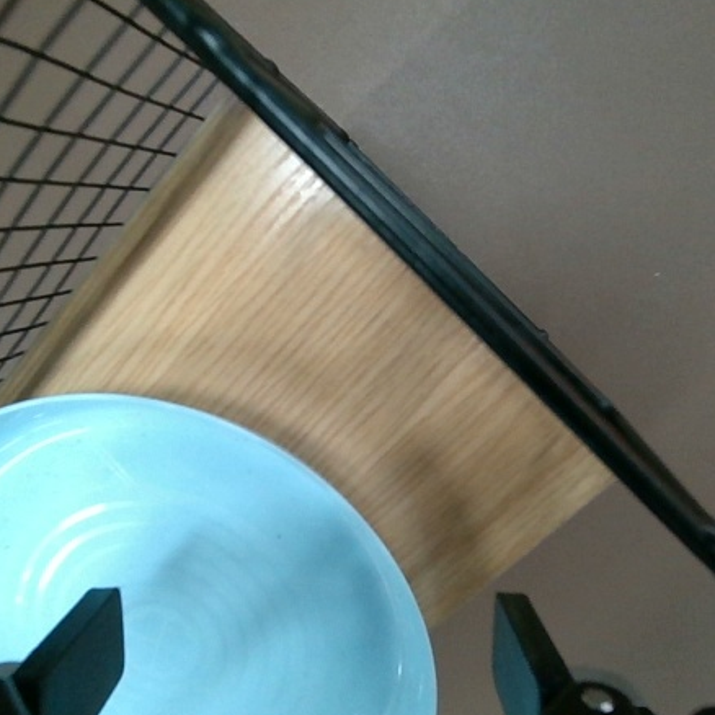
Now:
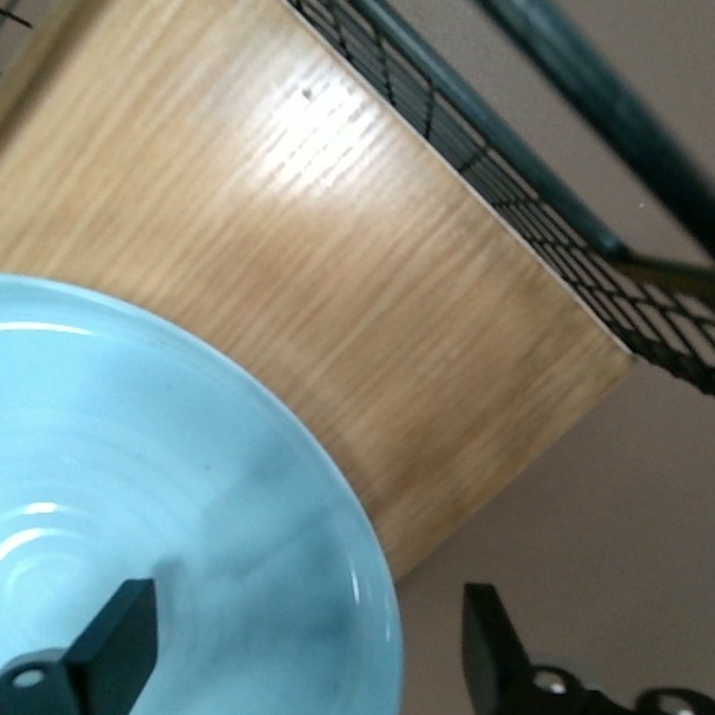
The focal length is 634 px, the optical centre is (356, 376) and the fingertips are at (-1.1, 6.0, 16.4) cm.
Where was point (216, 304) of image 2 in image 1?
[288, 407]
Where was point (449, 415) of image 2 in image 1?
[477, 499]
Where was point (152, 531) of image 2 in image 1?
[235, 588]
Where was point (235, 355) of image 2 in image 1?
[302, 449]
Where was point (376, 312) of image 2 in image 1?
[418, 418]
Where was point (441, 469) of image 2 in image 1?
[469, 542]
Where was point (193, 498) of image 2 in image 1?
[268, 563]
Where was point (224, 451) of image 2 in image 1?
[292, 524]
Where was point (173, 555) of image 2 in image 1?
[251, 610]
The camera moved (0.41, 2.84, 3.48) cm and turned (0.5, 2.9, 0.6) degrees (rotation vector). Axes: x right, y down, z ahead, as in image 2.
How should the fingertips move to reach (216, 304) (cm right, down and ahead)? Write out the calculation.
Match in image 1: (288, 407)
Lens distortion: small
With the camera's turn undone = (288, 407) rotated by (-0.5, -2.9, -0.6) degrees = (256, 414)
Disparity in y = 414 − 304 = 110 px
Pixels from centre = 414 − 376 = 38 px
Depth = (focal length × move down − pixels from centre × move ahead) / disparity = (634 × 2.84 − 38 × 3.48) / 110 = (1800.56 − 132.24) / 110 = 1668.32 / 110 = 15.2 cm
Right of the camera = (x − centre x) × depth / focal length = (216 − 356) × 15.2 / 634 = -3.4 cm
Down from the camera = (y − centre y) × depth / focal length = (304 − 376) × 15.2 / 634 = -1.7 cm
Offset = (right, down, depth) − fingertips = (-3.4, -1.7, 15.2) − (-1.1, 6.0, 16.4) = (-2.3, -7.7, -1.2) cm
Between the fingers? no
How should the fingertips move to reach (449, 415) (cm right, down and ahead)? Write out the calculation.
Match in image 1: (477, 499)
Lens distortion: small
With the camera's turn undone = (477, 499) rotated by (-0.5, -2.9, -0.6) degrees = (446, 503)
Disparity in y = 503 − 415 = 88 px
Pixels from centre = 503 − 376 = 127 px
Depth = (focal length × move down − pixels from centre × move ahead) / disparity = (634 × 2.84 − 127 × 3.48) / 88 = (1800.56 − 441.96) / 88 = 1358.6 / 88 = 15.4 cm
Right of the camera = (x − centre x) × depth / focal length = (449 − 356) × 15.4 / 634 = 2.3 cm
Down from the camera = (y − centre y) × depth / focal length = (415 − 376) × 15.4 / 634 = 0.9 cm
Offset = (right, down, depth) − fingertips = (2.3, 0.9, 15.4) − (-1.1, 6.0, 16.4) = (3.4, -5.1, -1.0) cm
Between the fingers? no
